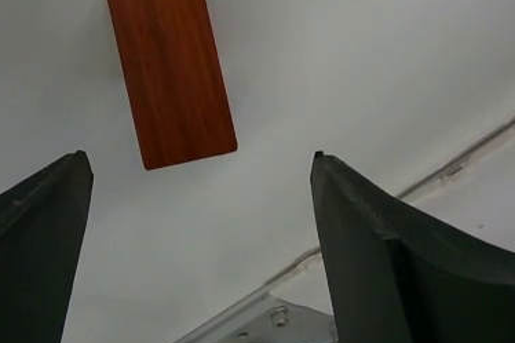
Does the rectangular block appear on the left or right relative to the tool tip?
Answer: Left.
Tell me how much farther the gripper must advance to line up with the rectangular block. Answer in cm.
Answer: 4.1cm.
